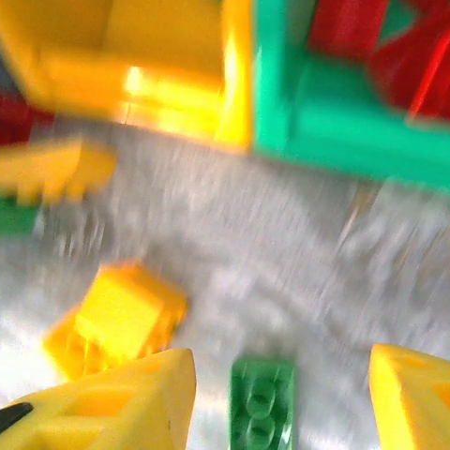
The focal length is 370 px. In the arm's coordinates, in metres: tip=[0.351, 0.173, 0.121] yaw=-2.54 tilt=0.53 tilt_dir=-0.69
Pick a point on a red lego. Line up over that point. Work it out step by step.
Red lego: at (347, 25)
Where the gripper would land: (313, 303)
Offset right in the picture ≈ 0.021 m
Offset up in the picture ≈ 0.133 m
Picture right, in the arm's axes = (cos(yaw), sin(yaw)) = (cos(-2.54), sin(-2.54)) = (-0.824, -0.566)
Picture up, in the arm's axes = (-sin(yaw), cos(yaw)) = (0.566, -0.824)
Move = offset right × picture right + offset up × picture up = 0.021 × (-0.824, -0.566) + 0.133 × (0.566, -0.824) = (0.058, -0.121) m
Target = tip + move = (0.351, 0.173) + (0.058, -0.121) = (0.409, 0.052) m
Distance to move = √(0.058² + (-0.121)²) = 0.134 m
Lined up already (within 0.02 m)? 0.134 ≥ 0.02, so no
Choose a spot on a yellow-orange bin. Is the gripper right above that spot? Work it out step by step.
Yellow-orange bin: at (172, 47)
Where the gripper would land: (313, 303)
Offset right in the picture ≈ -0.075 m
Offset up in the picture ≈ 0.145 m
Picture right, in the arm's axes = (cos(yaw), sin(yaw)) = (cos(-2.54), sin(-2.54)) = (-0.824, -0.566)
Picture up, in the arm's axes = (-sin(yaw), cos(yaw)) = (0.566, -0.824)
Move = offset right × picture right + offset up × picture up = -0.075 × (-0.824, -0.566) + 0.145 × (0.566, -0.824) = (0.144, -0.077) m
Target = tip + move = (0.351, 0.173) + (0.144, -0.077) = (0.495, 0.096) m
Distance to move = √(0.144² + (-0.077)²) = 0.163 m
Lined up (within 0.02 m)? 0.163 ≥ 0.02, so no
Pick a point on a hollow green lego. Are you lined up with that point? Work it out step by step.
Hollow green lego: at (262, 388)
Where the gripper would land: (313, 303)
Offset right in the picture ≈ -0.026 m
Offset up in the picture ≈ -0.039 m
Picture right, in the arm's axes = (cos(yaw), sin(yaw)) = (cos(-2.54), sin(-2.54)) = (-0.824, -0.566)
Picture up, in the arm's axes = (-sin(yaw), cos(yaw)) = (0.566, -0.824)
Move = offset right × picture right + offset up × picture up = -0.026 × (-0.824, -0.566) + (-0.039) × (0.566, -0.824) = (-0.001, 0.047) m
Target = tip + move = (0.351, 0.173) + (-0.001, 0.047) = (0.350, 0.220) m
Distance to move = √((-0.001)² + 0.047²) = 0.047 m
Lined up (within 0.02 m)? 0.047 ≥ 0.02, so no
